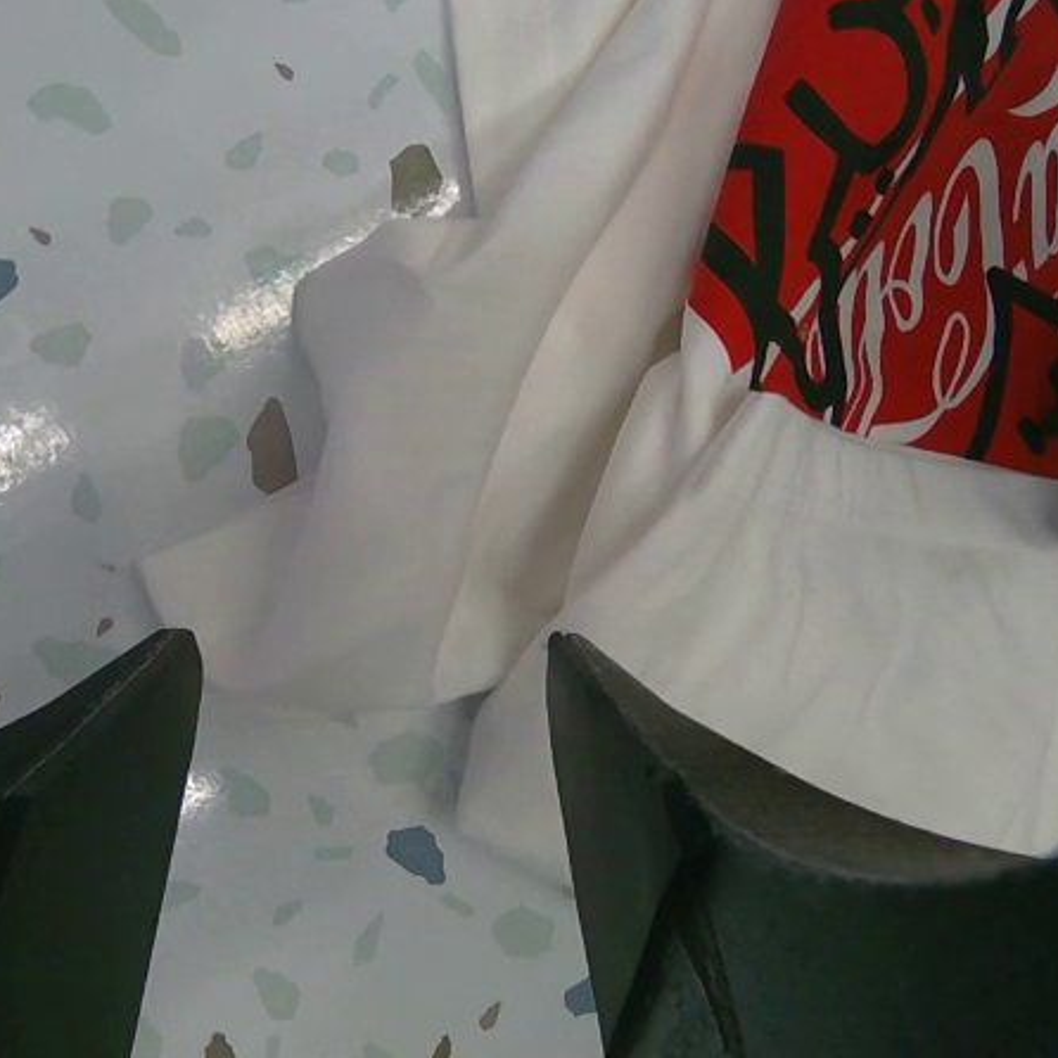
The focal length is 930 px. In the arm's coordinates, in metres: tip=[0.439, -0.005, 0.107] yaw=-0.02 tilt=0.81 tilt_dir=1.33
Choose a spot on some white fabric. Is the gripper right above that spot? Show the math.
White fabric: pixel (482, 347)
Going straight down, the gripper lands at: (317, 588)
Error right in the image ≈ 0.033 m
Error up in the image ≈ 0.054 m
Image right, in the arm's axes = (cos(yaw), sin(yaw)) = (cos(-0.02), sin(-0.02)) = (1.000, -0.020)
Image up, in the arm's axes = (-sin(yaw), cos(yaw)) = (0.020, 1.000)
Move = error right × image right + error up × image up = 0.033 × (1.000, -0.020) + 0.054 × (0.020, 1.000) = (0.034, 0.053) m
New position = tip + move = (0.439, -0.005) + (0.034, 0.053) = (0.473, 0.048) m
Distance to move = √(0.034² + 0.053²) = 0.063 m
Lined up (within 0.02 m)? 0.063 ≥ 0.02, so no
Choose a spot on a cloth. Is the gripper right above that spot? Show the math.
Cloth: pixel (871, 608)
Going straight down, the gripper lands at: (317, 588)
Error right in the image ≈ 0.179 m
Error up in the image ≈ -0.017 m
Image right, in the arm's axes = (cos(yaw), sin(yaw)) = (cos(-0.02), sin(-0.02)) = (1.000, -0.020)
Image up, in the arm's axes = (-sin(yaw), cos(yaw)) = (0.020, 1.000)
Move = error right × image right + error up × image up = 0.179 × (1.000, -0.020) + (-0.017) × (0.020, 1.000) = (0.179, -0.021) m
New position = tip + move = (0.439, -0.005) + (0.179, -0.021) = (0.618, -0.026) m
Distance to move = √(0.179² + (-0.021)²) = 0.180 m
Lined up (within 0.02 m)? 0.180 ≥ 0.02, so no
